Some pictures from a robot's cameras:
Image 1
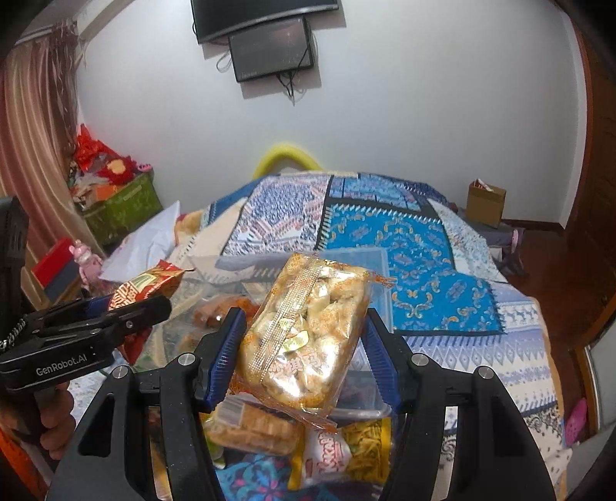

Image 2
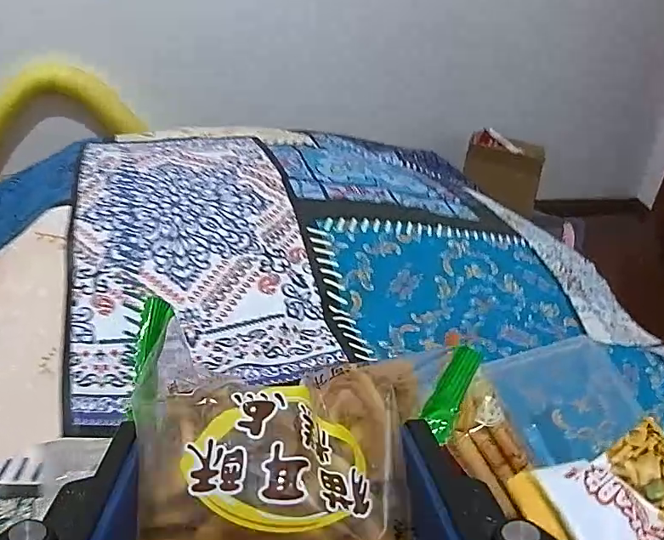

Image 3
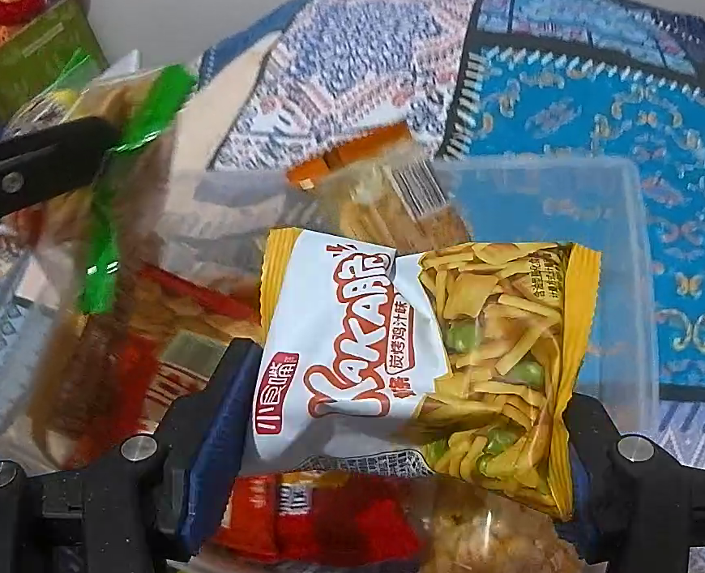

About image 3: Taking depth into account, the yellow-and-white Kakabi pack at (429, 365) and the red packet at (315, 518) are 82 mm apart.
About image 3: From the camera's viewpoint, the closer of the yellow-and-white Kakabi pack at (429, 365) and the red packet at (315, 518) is the yellow-and-white Kakabi pack.
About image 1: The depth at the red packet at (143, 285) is 148 mm.
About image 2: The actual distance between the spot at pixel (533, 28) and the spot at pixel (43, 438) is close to 1537 mm.
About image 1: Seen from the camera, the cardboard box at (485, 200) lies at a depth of 862 mm.
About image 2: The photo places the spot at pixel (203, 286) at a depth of 336 mm.
